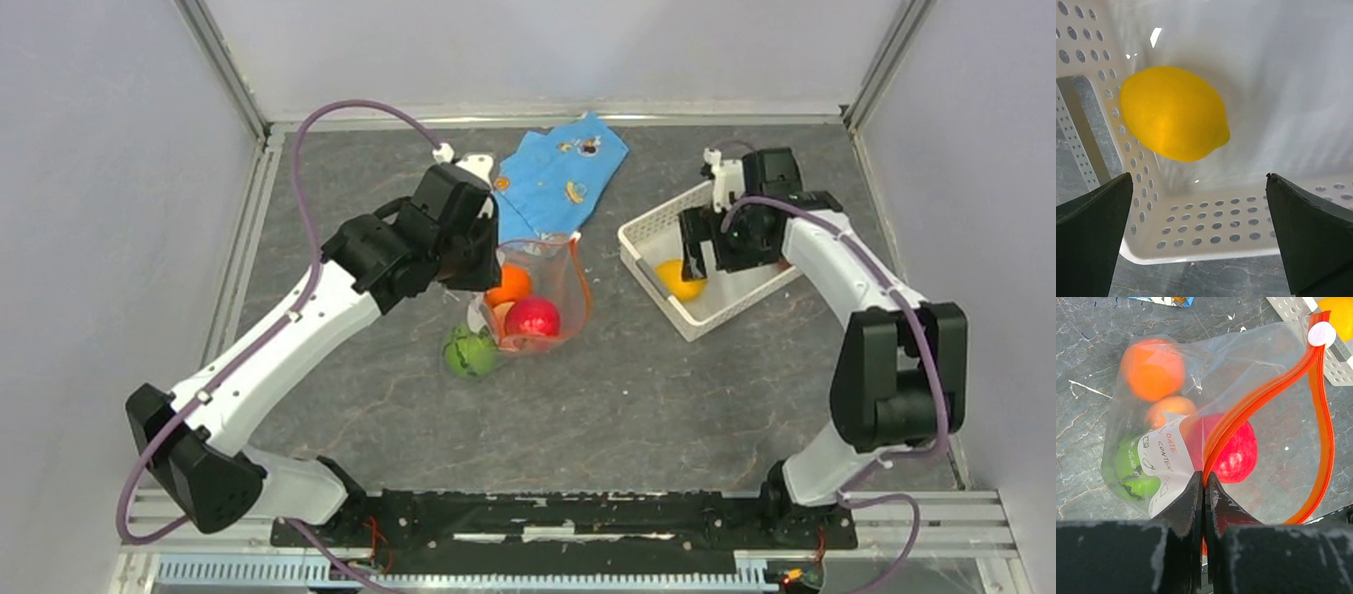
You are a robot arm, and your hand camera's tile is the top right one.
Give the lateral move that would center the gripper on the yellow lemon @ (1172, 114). 1.8 cm to the left.
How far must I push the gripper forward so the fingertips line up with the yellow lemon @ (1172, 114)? ~3.9 cm.
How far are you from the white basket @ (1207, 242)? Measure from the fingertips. ~6.4 cm.
